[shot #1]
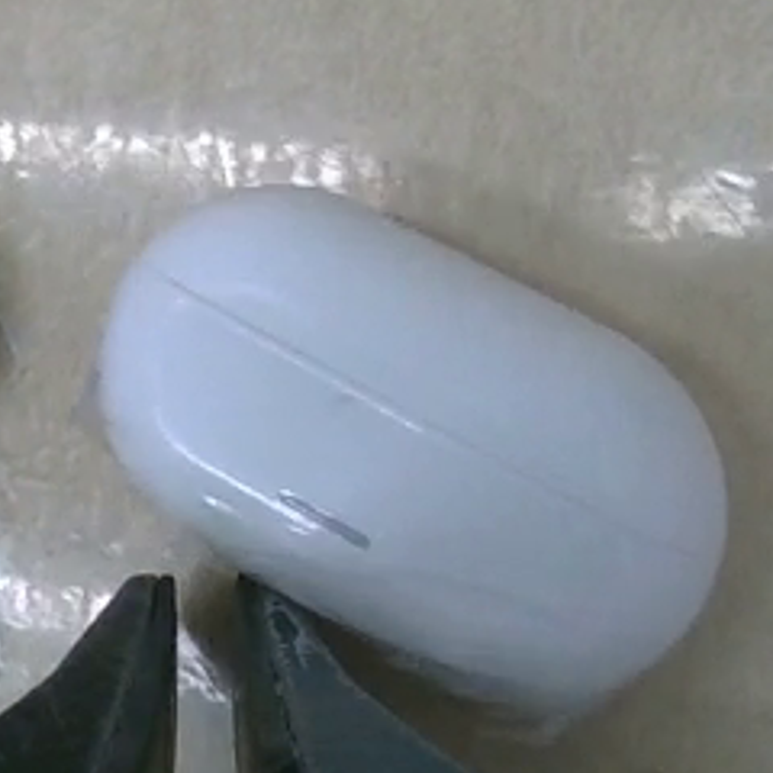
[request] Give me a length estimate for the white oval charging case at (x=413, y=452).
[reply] 6.5 cm
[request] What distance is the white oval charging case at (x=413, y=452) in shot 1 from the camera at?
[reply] 11.9 cm
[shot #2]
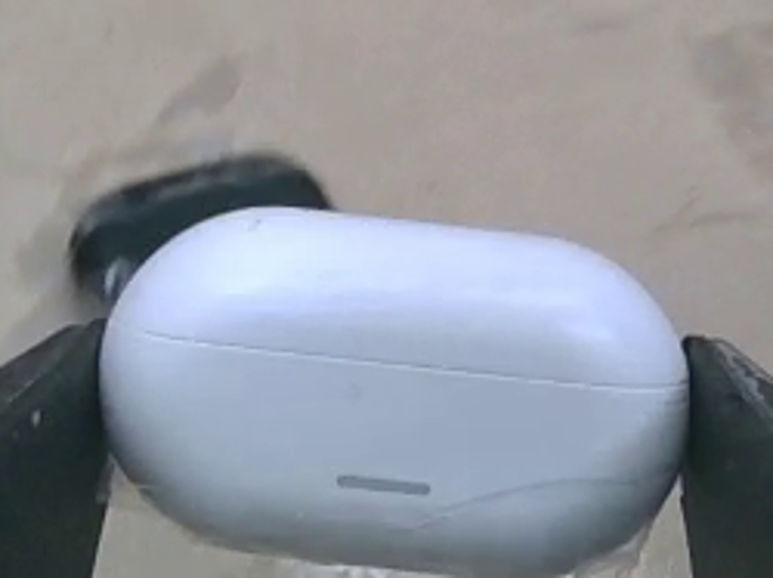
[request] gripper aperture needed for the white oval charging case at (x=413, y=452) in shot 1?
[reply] 3.8 cm
